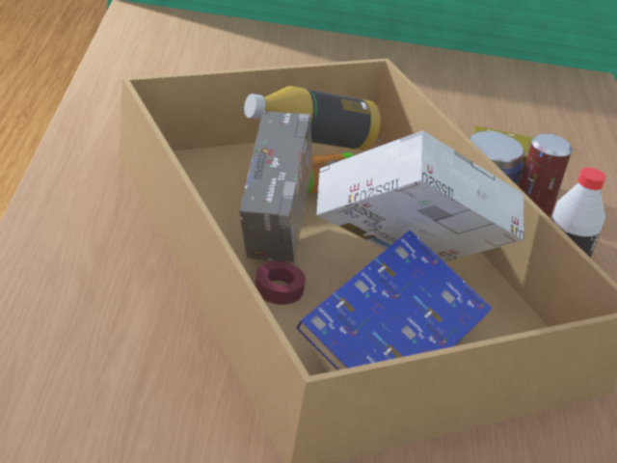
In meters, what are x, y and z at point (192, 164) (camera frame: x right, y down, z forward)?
(-0.161, -0.093, 1.479)

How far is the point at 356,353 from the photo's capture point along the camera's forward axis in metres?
1.130

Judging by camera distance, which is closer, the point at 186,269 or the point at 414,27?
the point at 186,269

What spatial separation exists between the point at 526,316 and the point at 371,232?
0.720ft

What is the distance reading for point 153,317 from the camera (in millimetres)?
1207

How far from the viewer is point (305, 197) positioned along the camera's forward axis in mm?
1357

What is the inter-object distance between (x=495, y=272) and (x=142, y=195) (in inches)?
18.38

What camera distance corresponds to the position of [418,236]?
1265mm

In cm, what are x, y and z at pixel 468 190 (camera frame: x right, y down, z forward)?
(17.8, -4.6, 119.1)

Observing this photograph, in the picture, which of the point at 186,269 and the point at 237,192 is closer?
the point at 186,269

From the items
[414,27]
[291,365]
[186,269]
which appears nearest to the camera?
[291,365]

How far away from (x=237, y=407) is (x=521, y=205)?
16.53 inches

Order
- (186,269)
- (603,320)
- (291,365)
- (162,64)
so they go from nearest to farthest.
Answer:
(291,365)
(603,320)
(186,269)
(162,64)

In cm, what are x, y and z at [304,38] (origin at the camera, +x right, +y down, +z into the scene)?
(-0.8, -33.9, 187.5)

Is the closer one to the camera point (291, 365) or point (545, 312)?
point (291, 365)

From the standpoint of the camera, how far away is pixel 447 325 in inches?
46.48

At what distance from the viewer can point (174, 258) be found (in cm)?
129.9

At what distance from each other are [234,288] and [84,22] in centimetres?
272.2

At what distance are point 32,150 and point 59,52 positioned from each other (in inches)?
24.08

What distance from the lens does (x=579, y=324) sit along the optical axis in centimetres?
110.8

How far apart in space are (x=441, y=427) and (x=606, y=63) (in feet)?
3.407

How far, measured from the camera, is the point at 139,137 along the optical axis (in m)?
1.372

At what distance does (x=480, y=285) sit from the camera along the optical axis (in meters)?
1.341
